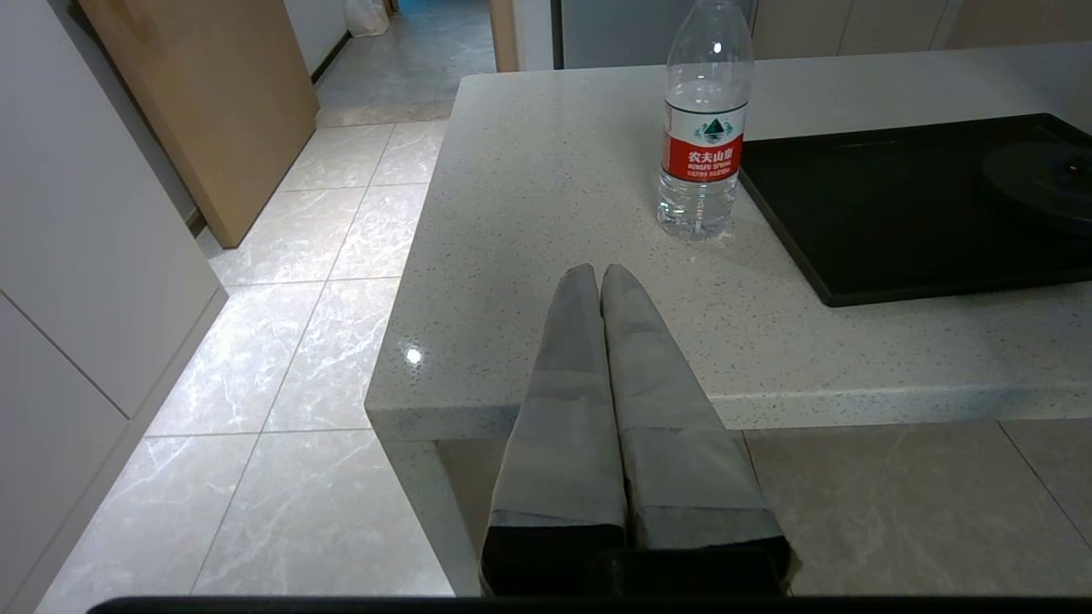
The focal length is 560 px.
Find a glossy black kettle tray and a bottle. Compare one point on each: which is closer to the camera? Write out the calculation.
Glossy black kettle tray: at (892, 228), depth ~ 50.3 cm
Bottle: at (711, 58), depth ~ 41.4 cm
Compare the depths: 41.4 < 50.3
Closer: bottle
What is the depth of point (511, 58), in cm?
231.3
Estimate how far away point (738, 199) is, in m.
0.56
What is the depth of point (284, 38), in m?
2.57
